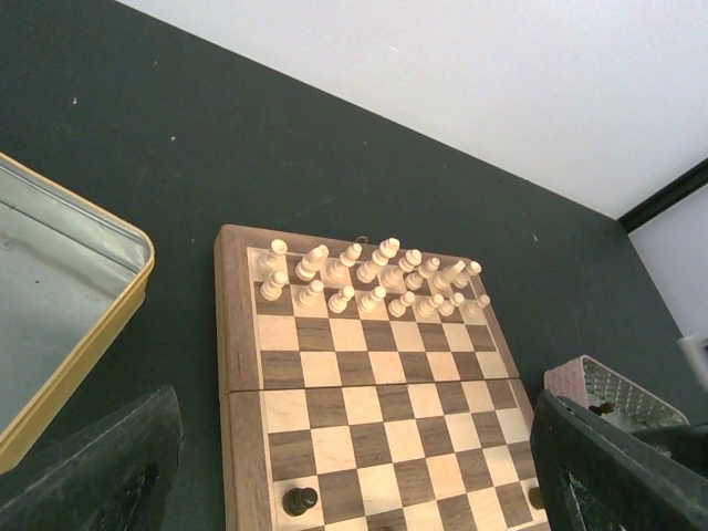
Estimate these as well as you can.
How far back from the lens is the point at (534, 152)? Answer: 75.1 cm
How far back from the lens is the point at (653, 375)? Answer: 60.7 cm
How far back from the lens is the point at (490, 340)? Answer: 44.0 cm
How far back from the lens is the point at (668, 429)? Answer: 26.8 cm
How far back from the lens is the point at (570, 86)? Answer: 65.1 cm
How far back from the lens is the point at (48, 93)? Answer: 37.9 cm
